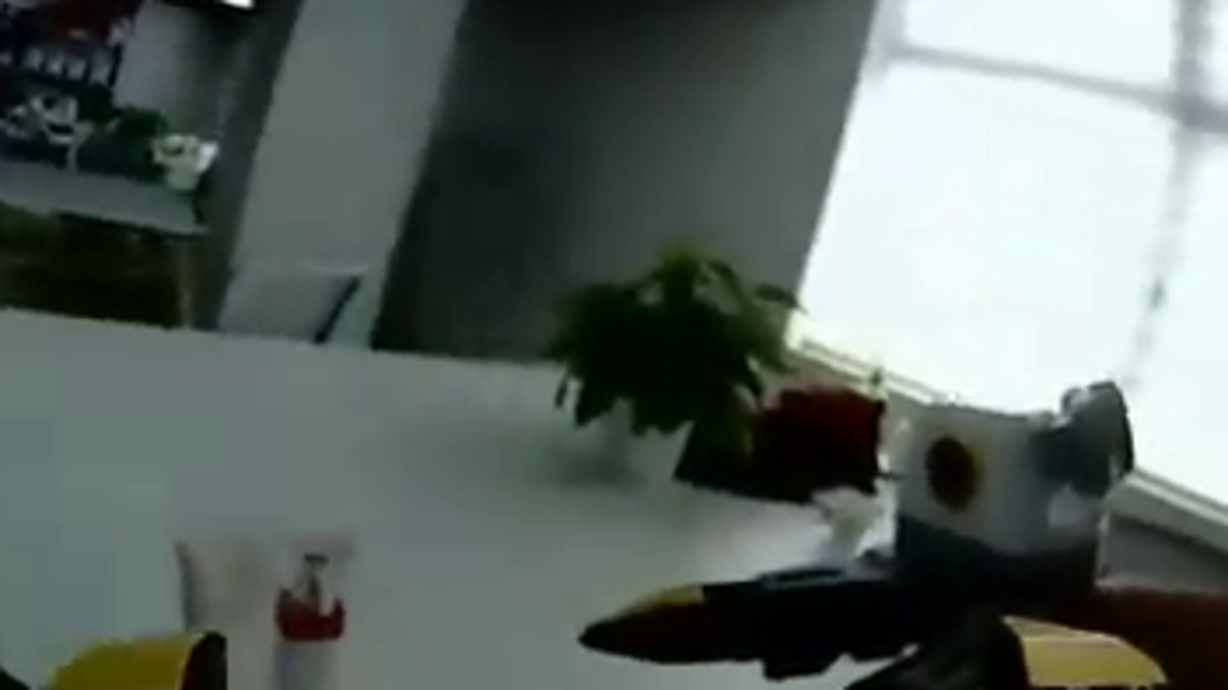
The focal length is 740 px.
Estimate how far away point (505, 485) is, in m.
0.965
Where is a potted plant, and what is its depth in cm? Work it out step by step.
Pixel: (666, 355)
Edges: (612, 464), (709, 258)
Size in pixels = √((709 - 612)² + (464 - 258)²) = 228 px
Physical size ≈ 35.0 cm
Depth = focal length · physical size / size in pixels = 740 · 35.0 / 228 = 113.6 cm
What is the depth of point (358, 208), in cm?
296.4
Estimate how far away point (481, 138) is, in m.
3.649
